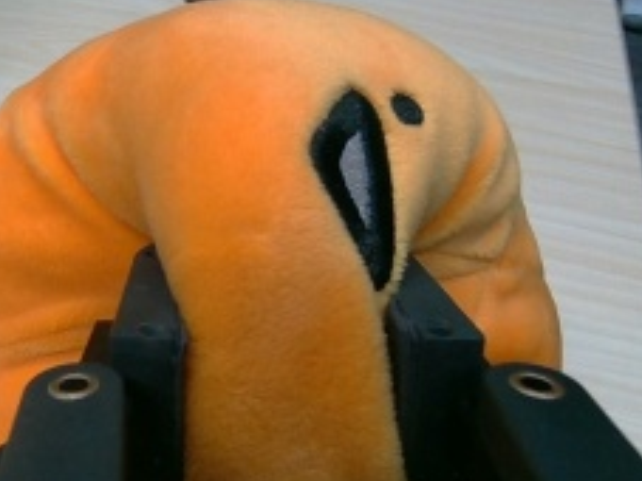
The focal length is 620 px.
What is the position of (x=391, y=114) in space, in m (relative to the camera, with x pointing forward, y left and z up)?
(0.087, -0.009, 0.017)

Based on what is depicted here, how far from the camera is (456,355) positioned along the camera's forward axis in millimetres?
78

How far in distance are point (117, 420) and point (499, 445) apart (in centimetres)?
4.1

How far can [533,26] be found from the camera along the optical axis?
412 mm

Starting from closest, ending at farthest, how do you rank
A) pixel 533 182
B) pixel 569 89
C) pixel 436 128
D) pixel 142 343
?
pixel 142 343
pixel 436 128
pixel 533 182
pixel 569 89

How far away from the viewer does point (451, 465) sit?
8.1 centimetres

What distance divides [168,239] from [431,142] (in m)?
0.04

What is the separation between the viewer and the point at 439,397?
7.8cm

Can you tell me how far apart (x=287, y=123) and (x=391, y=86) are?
0.065ft

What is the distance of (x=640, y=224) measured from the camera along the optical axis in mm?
311

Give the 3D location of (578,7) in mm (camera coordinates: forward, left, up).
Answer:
(430, -163, 150)

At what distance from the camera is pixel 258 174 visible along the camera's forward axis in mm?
75

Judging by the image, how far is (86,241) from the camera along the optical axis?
96mm

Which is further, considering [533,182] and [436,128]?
[533,182]

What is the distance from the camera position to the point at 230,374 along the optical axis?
0.07 meters

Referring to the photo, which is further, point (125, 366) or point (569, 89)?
point (569, 89)

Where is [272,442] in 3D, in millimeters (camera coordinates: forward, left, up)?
(75, 6, -25)

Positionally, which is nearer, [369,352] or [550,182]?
[369,352]

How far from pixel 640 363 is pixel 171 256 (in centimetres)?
23.9

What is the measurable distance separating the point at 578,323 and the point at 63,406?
24.8cm

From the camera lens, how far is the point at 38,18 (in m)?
0.37

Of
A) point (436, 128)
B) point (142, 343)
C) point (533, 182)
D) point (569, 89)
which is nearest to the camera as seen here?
point (142, 343)

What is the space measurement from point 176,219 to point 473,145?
0.164ft
